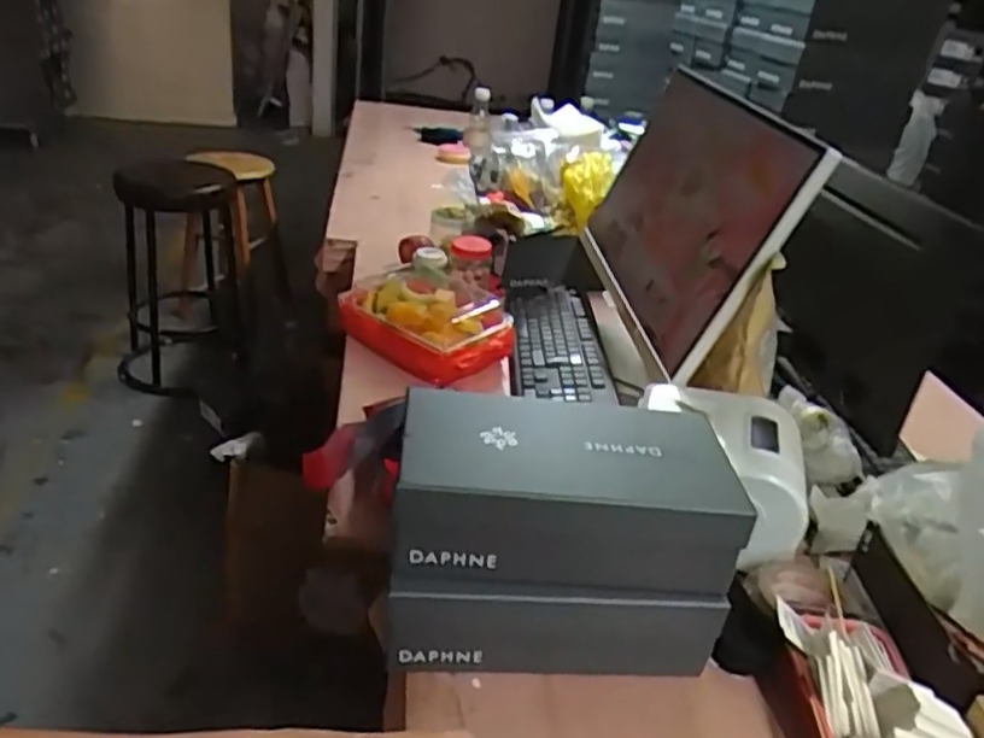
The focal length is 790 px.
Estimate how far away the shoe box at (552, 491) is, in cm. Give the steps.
Edges: (397, 482), (756, 512)
True size ≈ 33.1 cm
Size in pixels = sqrt((756 - 397)^2 + (512 - 482)^2) = 360 px
Depth = focal length * true size / size in pixels = 790 * 33.1 / 360 = 72.6 cm
